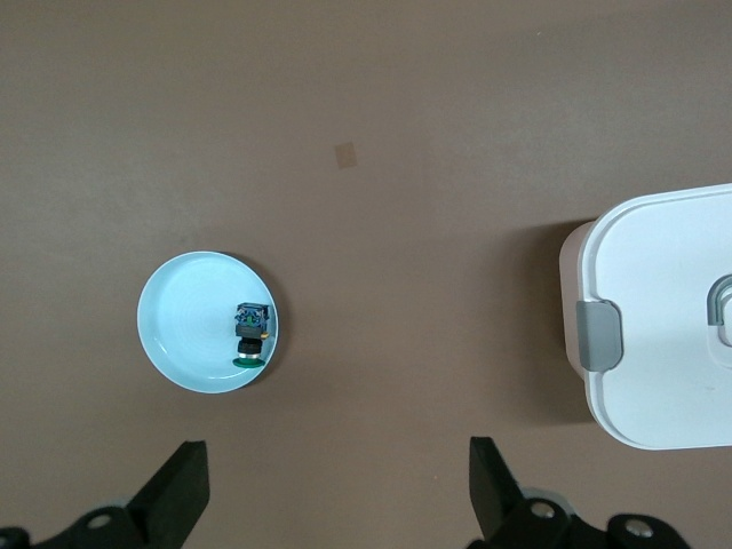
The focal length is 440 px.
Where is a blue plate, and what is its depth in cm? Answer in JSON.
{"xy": [191, 296], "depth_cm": 57.8}
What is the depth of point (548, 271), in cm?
54.1
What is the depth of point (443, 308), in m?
0.556
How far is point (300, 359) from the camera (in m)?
0.579
